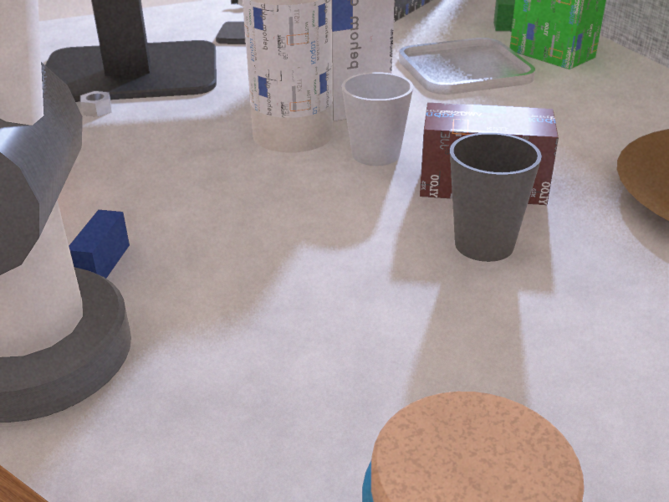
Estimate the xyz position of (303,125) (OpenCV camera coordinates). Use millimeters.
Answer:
(-32, -130, 808)

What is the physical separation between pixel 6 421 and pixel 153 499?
121mm

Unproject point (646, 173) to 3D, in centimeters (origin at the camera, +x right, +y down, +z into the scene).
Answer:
(30.1, -7.5, 75.5)

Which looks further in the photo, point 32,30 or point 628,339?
point 628,339

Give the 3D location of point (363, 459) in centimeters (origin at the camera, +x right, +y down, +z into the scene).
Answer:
(1.8, 12.9, 48.4)

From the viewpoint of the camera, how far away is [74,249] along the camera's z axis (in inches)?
24.27

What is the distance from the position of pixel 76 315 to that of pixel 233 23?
2.336ft

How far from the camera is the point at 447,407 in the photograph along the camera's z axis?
1.035 feet

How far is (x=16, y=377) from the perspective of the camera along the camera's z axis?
0.497 m

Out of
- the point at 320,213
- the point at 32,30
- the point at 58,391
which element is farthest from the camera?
the point at 320,213

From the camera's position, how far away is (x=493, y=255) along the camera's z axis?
25.69 inches

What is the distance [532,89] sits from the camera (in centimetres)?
95.5

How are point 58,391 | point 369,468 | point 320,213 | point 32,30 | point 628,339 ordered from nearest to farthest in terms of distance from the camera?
1. point 369,468
2. point 32,30
3. point 58,391
4. point 628,339
5. point 320,213

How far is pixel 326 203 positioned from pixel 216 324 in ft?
0.635

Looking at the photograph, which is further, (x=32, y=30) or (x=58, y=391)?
(x=58, y=391)

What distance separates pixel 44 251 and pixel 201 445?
0.516ft

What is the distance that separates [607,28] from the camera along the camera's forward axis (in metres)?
1.179

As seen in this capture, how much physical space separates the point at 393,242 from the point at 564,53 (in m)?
0.468

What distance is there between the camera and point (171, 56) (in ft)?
3.381

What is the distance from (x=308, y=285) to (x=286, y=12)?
0.276 metres

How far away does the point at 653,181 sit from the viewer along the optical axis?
748 mm

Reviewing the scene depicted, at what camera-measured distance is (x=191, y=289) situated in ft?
2.066
